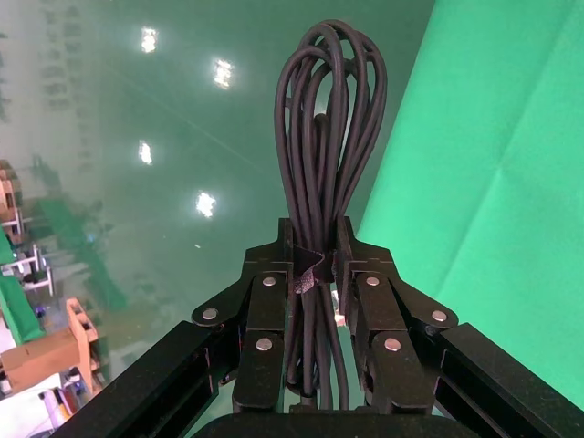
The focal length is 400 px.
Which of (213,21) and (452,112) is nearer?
(452,112)

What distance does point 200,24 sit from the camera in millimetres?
614

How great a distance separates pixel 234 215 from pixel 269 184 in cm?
11.5

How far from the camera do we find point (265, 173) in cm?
59.3

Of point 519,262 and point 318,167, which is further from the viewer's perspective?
point 519,262

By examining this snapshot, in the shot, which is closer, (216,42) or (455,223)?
(455,223)

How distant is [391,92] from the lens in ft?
1.367

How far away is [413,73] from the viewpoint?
0.395 m

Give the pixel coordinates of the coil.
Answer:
(329, 119)

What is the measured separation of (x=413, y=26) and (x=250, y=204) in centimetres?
35.5

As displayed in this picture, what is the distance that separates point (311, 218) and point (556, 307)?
12.44 inches

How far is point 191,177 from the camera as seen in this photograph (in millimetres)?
749

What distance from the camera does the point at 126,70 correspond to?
829 millimetres

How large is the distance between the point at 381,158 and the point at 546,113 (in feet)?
0.534

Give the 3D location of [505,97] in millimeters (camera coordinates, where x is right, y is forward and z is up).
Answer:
(186, 344, 106)

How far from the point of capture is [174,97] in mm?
719

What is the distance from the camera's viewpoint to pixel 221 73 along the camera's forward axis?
1.991ft

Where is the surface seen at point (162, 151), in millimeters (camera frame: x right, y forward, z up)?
(-260, 800, 137)
